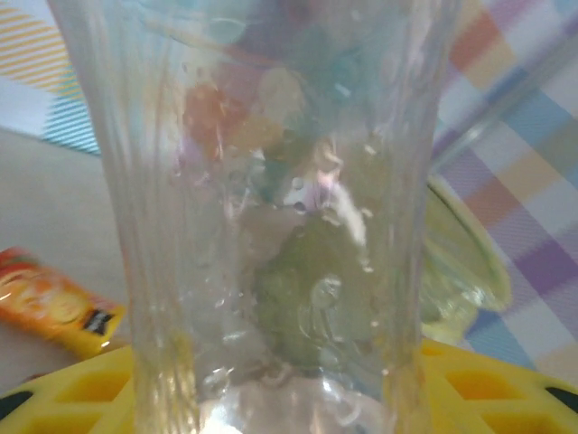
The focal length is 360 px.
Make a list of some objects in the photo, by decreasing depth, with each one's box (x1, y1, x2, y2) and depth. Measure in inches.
1. checkered cloth: [441, 59, 578, 384]; 29.9 in
2. orange snack packet: [0, 247, 126, 359]; 12.4 in

